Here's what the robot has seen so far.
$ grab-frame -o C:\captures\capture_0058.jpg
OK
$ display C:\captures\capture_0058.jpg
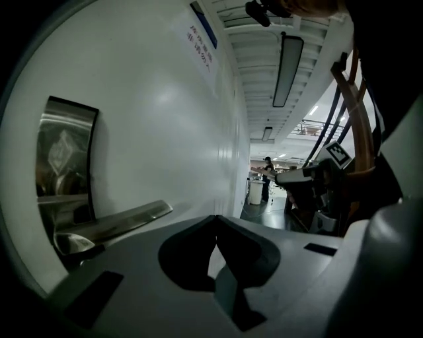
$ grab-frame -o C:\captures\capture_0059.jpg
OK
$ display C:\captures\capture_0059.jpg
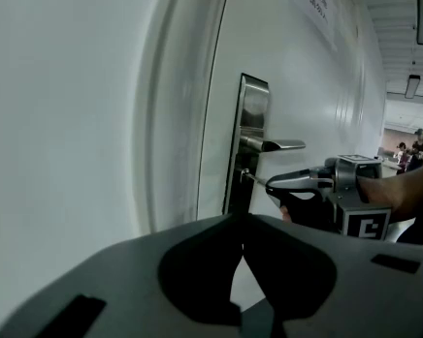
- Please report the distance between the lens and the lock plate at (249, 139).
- About 26.5 cm
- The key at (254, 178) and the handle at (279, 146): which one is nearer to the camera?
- The handle
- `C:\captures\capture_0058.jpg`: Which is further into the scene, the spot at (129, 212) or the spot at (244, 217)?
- The spot at (244, 217)
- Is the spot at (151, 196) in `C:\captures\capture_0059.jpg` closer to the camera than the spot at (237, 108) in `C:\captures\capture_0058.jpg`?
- Yes
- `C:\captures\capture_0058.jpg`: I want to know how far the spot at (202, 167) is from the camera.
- About 34.4 cm
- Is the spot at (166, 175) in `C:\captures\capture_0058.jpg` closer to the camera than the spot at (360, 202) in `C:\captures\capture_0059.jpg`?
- No
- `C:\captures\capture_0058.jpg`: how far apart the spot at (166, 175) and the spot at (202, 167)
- About 15.9 cm
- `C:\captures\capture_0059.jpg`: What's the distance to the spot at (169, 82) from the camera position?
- About 17.0 cm
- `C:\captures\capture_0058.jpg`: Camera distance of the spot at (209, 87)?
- About 34.2 cm
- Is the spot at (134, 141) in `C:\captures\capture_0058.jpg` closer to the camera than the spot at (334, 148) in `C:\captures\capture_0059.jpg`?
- Yes
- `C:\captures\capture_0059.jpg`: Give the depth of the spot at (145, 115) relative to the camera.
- About 16.8 cm
